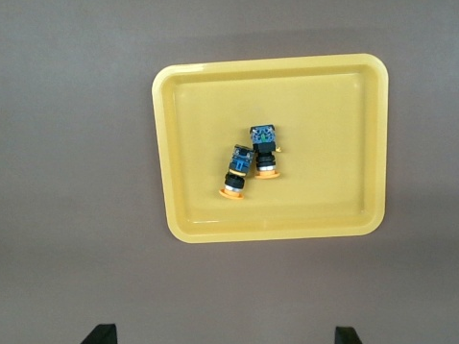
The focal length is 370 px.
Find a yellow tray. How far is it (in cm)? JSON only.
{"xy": [184, 161], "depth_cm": 58.0}
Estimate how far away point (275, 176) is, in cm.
55.6
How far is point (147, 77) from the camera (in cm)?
55.1
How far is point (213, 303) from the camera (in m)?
0.640
